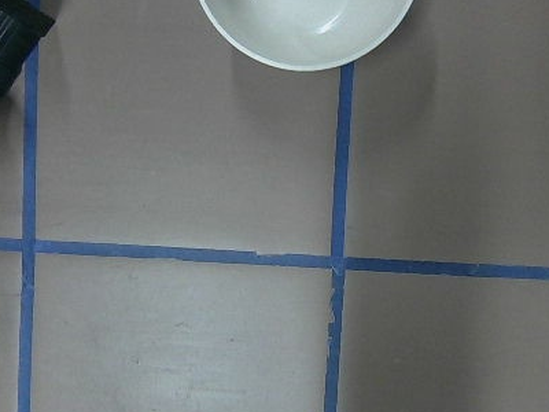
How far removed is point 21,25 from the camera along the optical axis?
486 millimetres

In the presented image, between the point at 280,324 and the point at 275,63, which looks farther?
the point at 280,324

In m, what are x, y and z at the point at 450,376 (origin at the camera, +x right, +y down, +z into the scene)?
(0.136, 0.132, 0.479)

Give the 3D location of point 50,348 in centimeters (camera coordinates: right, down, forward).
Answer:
(-17.5, 11.2, 50.3)

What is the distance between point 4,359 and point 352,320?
0.899 ft

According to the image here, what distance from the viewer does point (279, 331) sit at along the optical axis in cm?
48.9

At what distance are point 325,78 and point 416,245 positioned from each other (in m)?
0.143

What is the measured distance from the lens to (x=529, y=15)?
0.467m

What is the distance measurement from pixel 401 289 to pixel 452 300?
4.0 centimetres

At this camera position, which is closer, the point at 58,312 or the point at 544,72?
the point at 544,72

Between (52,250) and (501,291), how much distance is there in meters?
0.347

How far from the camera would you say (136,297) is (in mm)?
497

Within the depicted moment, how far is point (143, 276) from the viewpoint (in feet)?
1.626

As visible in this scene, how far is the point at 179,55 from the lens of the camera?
48.8 centimetres

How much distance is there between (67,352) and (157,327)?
0.073 metres

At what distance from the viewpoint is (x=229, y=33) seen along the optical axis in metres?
0.448

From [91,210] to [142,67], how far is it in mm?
116

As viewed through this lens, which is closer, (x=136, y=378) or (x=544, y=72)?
(x=544, y=72)

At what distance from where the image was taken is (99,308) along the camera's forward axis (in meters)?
0.499

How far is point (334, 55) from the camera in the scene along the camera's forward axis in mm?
455

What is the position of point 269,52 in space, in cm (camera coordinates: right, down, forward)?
(-0.3, -10.9, 45.8)
